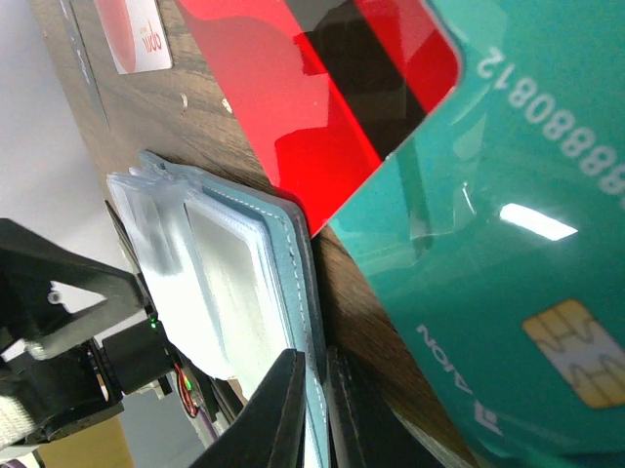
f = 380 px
Work out how the tool tip must move in its own frame to touch the white card at (131, 21).
(A) left by 6.7cm, up by 8.3cm, forward by 8.2cm
(B) right by 6.7cm, down by 8.3cm, forward by 8.2cm
(C) left by 6.7cm, down by 8.3cm, forward by 8.2cm
(D) right by 6.7cm, up by 8.3cm, forward by 8.2cm
(A) left by 6.7cm, up by 8.3cm, forward by 8.2cm
